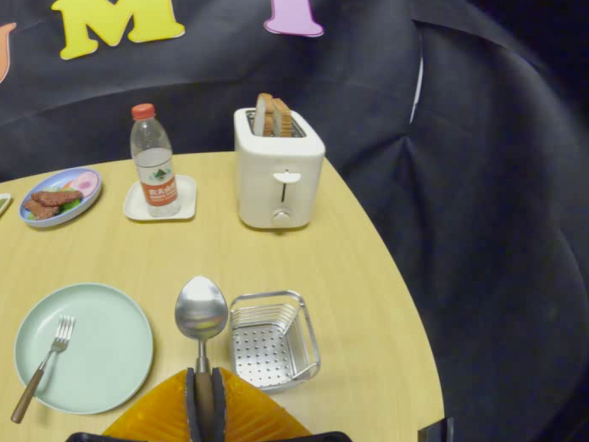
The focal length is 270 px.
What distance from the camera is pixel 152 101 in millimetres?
601

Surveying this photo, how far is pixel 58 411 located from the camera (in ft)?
0.47

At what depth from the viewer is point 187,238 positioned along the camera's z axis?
0.42m

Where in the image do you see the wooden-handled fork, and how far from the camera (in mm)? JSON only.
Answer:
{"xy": [44, 366], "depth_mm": 170}

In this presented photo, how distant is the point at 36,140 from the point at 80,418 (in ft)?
2.80

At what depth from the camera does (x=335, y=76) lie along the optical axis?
0.70 m

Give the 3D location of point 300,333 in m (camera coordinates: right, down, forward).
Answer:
(0.013, 0.142, 0.284)

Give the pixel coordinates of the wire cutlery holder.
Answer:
[272,340]

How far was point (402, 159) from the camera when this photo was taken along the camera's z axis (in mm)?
886

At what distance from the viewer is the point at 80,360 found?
0.683ft

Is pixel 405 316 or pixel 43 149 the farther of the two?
pixel 43 149

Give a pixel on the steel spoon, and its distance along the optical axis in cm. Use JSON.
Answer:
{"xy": [201, 312], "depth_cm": 15.4}

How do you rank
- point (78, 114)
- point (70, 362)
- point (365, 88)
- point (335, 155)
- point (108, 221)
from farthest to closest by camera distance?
1. point (335, 155)
2. point (365, 88)
3. point (78, 114)
4. point (108, 221)
5. point (70, 362)

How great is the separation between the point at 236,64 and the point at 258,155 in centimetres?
46.4

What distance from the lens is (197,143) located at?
0.73m

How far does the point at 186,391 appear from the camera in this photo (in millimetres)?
90

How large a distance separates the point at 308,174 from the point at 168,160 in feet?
0.69

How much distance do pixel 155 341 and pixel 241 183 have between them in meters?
0.28

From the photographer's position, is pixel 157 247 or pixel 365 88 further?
pixel 365 88

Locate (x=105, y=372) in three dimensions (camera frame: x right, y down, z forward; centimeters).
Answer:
(-20.4, 19.9, 20.9)

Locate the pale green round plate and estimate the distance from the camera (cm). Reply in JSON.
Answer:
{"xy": [107, 366], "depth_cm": 21.6}
